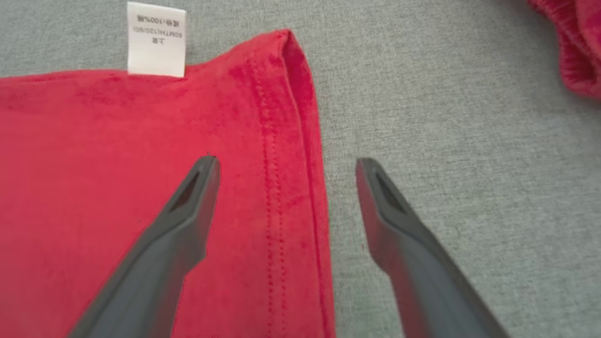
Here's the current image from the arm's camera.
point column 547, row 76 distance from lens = 157 millimetres
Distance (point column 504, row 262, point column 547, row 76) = 88 millimetres
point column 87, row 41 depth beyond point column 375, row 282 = 52 millimetres
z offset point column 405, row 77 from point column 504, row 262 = 31 millimetres
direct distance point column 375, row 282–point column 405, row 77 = 90 millimetres
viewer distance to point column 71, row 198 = 138 millimetres
